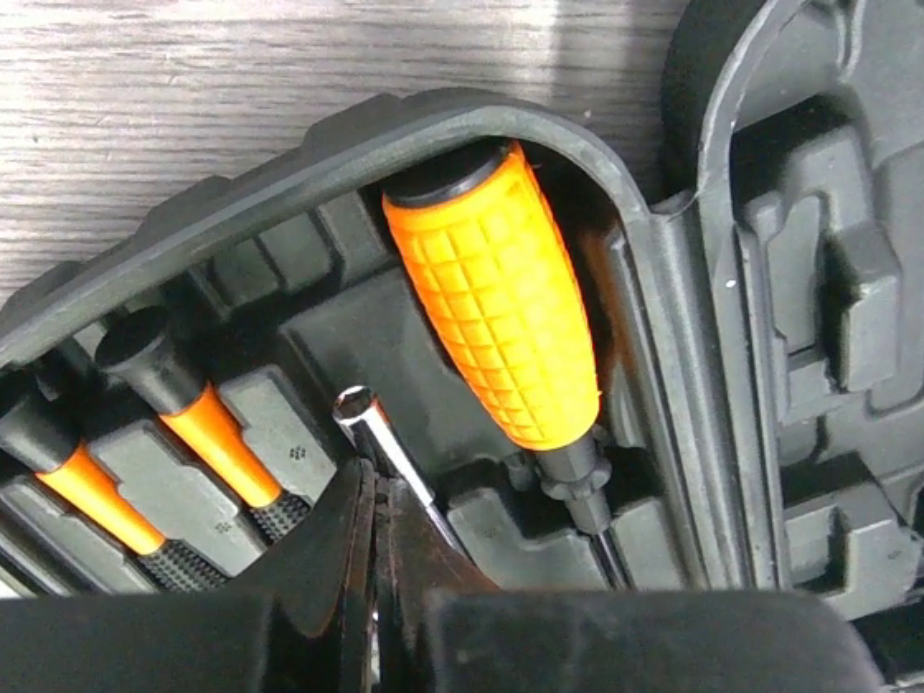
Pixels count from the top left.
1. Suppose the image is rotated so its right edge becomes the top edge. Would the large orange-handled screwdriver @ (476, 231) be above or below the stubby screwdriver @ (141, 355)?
Above
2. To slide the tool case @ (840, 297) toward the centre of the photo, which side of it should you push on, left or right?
Right
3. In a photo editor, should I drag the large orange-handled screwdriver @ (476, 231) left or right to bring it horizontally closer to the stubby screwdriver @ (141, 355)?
Left
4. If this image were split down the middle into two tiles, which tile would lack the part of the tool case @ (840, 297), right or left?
Left
